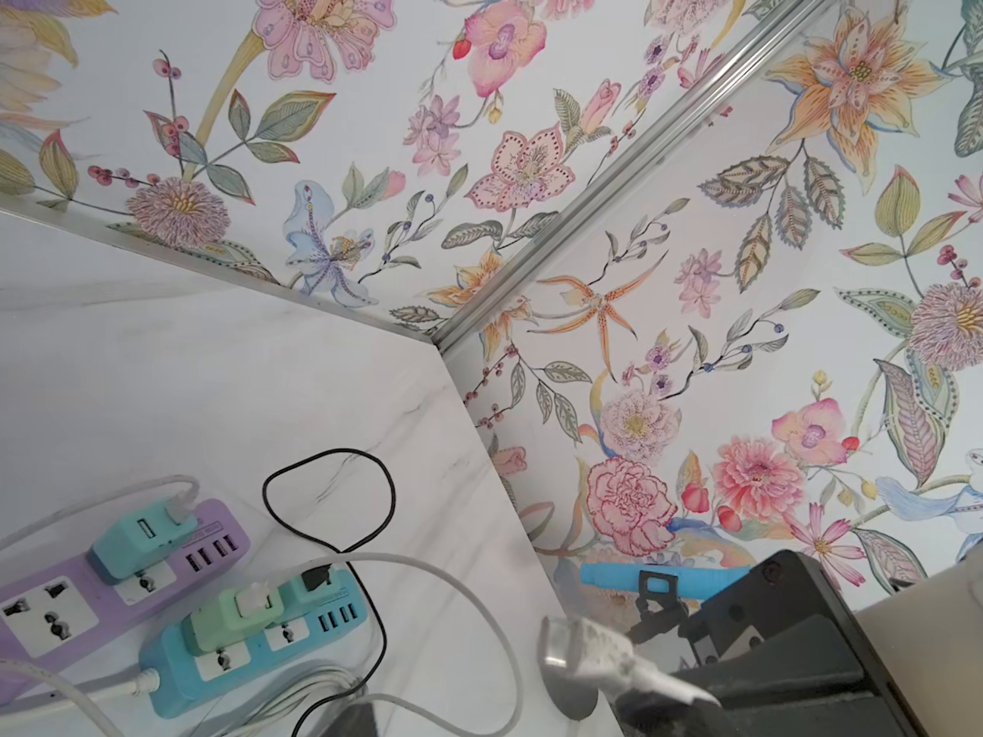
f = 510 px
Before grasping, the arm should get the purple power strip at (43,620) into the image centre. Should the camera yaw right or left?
left
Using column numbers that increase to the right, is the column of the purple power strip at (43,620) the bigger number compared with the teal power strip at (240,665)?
no
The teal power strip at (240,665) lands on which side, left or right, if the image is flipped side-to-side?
right
